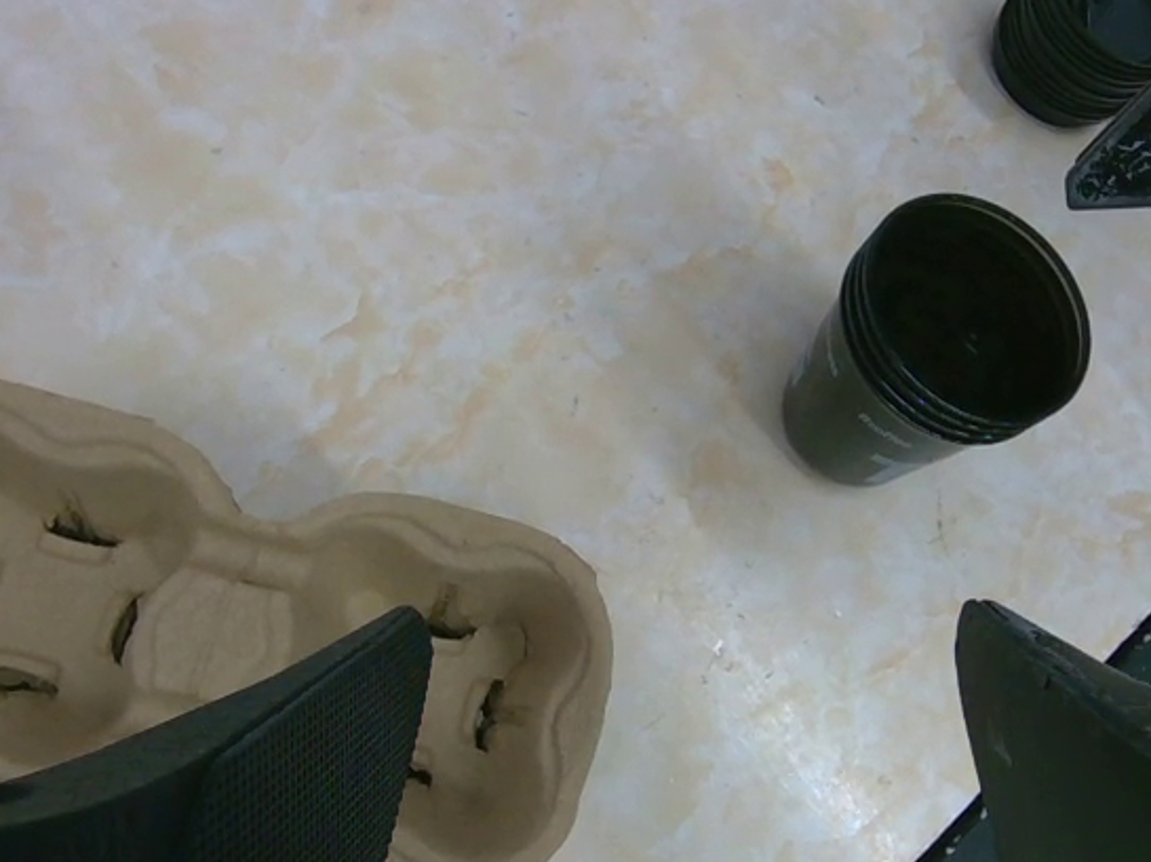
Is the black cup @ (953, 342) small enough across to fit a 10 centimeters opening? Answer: yes
